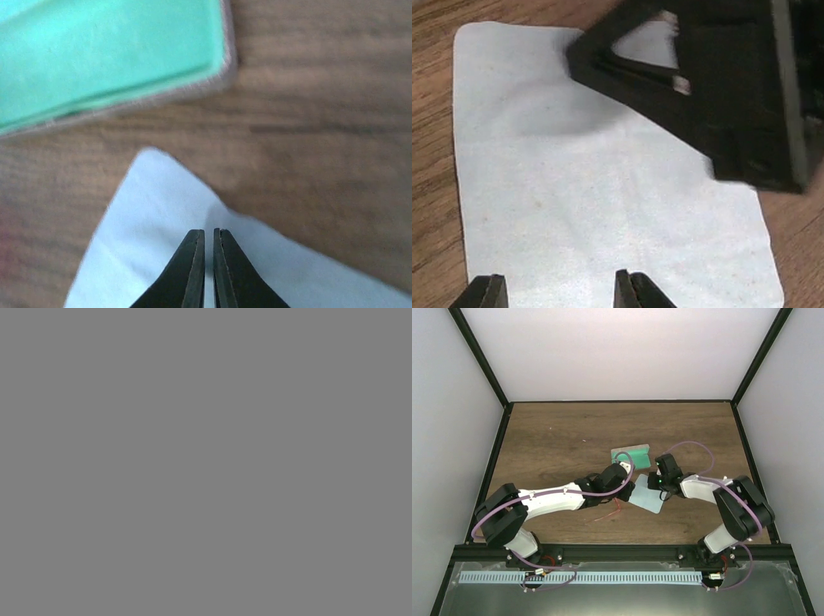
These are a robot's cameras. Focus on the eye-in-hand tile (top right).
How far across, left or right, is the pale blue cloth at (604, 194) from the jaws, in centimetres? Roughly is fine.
right: 2cm
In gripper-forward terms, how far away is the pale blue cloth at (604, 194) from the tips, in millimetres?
101mm
